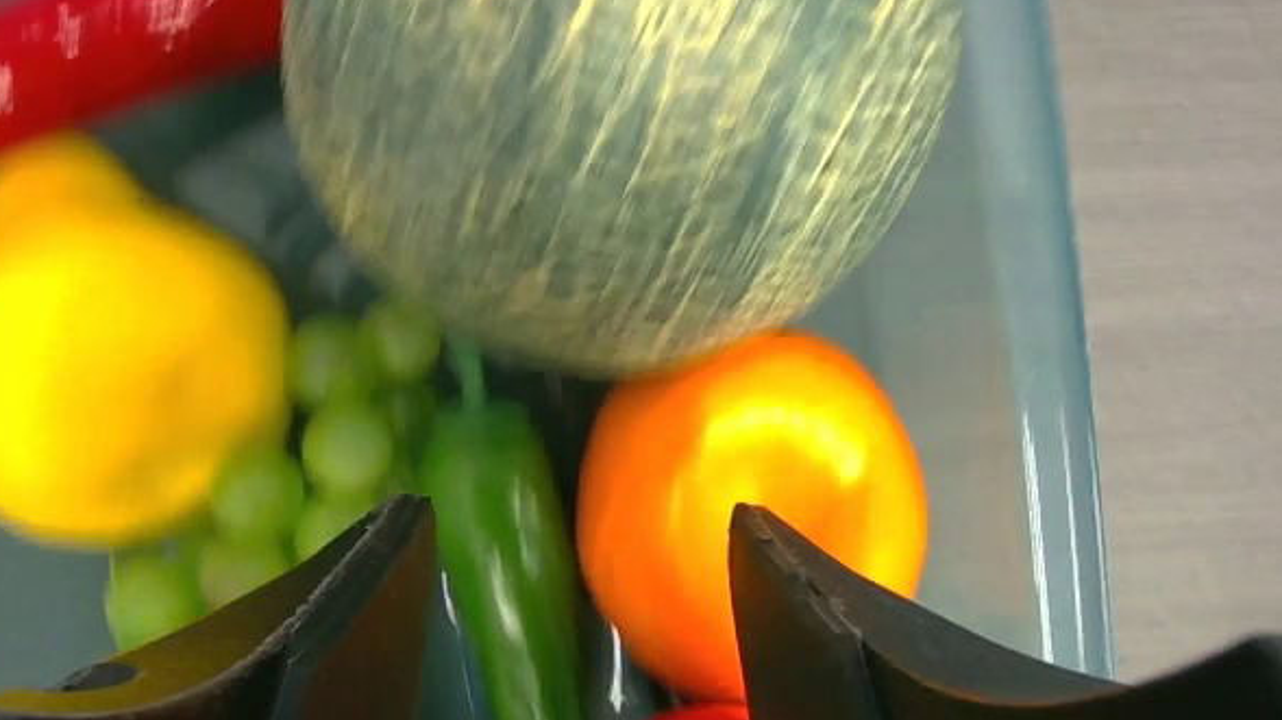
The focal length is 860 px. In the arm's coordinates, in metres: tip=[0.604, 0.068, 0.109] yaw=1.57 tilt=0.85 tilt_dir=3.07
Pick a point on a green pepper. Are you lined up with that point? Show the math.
Green pepper: at (499, 581)
Where the gripper would land if lowered vertically: (566, 489)
Error right in the picture ≈ -0.015 m
Error up in the picture ≈ -0.019 m
Picture right, in the arm's axes = (cos(yaw), sin(yaw)) = (cos(1.57), sin(1.57)) = (0.001, 1.000)
Picture up, in the arm's axes = (-sin(yaw), cos(yaw)) = (-1.000, 0.001)
Move = error right × picture right + error up × picture up = -0.015 × (0.001, 1.000) + (-0.019) × (-1.000, 0.001) = (0.019, -0.015) m
Target = tip + move = (0.604, 0.068) + (0.019, -0.015) = (0.623, 0.053) m
Length of the move = √(0.019² + (-0.015)²) = 0.024 m
Lined up (within 0.02 m)? 0.024 ≥ 0.02, so no
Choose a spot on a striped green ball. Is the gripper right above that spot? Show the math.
Striped green ball: at (619, 105)
Where the gripper would land if lowered vertically: (566, 489)
Error right in the picture ≈ 0.003 m
Error up in the picture ≈ 0.060 m
Picture right, in the arm's axes = (cos(yaw), sin(yaw)) = (cos(1.57), sin(1.57)) = (0.001, 1.000)
Picture up, in the arm's axes = (-sin(yaw), cos(yaw)) = (-1.000, 0.001)
Move = error right × picture right + error up × picture up = 0.003 × (0.001, 1.000) + 0.060 × (-1.000, 0.001) = (-0.060, 0.003) m
Target = tip + move = (0.604, 0.068) + (-0.060, 0.003) = (0.544, 0.071) m
Length of the move = √((-0.060)² + 0.003²) = 0.060 m
Lined up (within 0.02 m)? 0.060 ≥ 0.02, so no
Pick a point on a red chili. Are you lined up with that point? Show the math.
Red chili: at (96, 38)
Where the gripper would land if lowered vertically: (566, 489)
Error right in the picture ≈ -0.094 m
Error up in the picture ≈ 0.091 m
Picture right, in the arm's axes = (cos(yaw), sin(yaw)) = (cos(1.57), sin(1.57)) = (0.001, 1.000)
Picture up, in the arm's axes = (-sin(yaw), cos(yaw)) = (-1.000, 0.001)
Move = error right × picture right + error up × picture up = -0.094 × (0.001, 1.000) + 0.091 × (-1.000, 0.001) = (-0.091, -0.094) m
Target = tip + move = (0.604, 0.068) + (-0.091, -0.094) = (0.513, -0.026) m
Length of the move = √((-0.091)² + (-0.094)²) = 0.131 m
Lined up (within 0.02 m)? 0.131 ≥ 0.02, so no
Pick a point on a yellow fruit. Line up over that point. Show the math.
Yellow fruit: at (96, 364)
Where the gripper would land if lowered vertically: (566, 489)
Error right in the picture ≈ -0.086 m
Error up in the picture ≈ 0.026 m
Picture right, in the arm's axes = (cos(yaw), sin(yaw)) = (cos(1.57), sin(1.57)) = (0.001, 1.000)
Picture up, in the arm's axes = (-sin(yaw), cos(yaw)) = (-1.000, 0.001)
Move = error right × picture right + error up × picture up = -0.086 × (0.001, 1.000) + 0.026 × (-1.000, 0.001) = (-0.026, -0.086) m
Target = tip + move = (0.604, 0.068) + (-0.026, -0.086) = (0.578, -0.018) m
Length of the move = √((-0.026)² + (-0.086)²) = 0.090 m
Lined up before moving (within 0.02 m)? 0.090 ≥ 0.02, so no
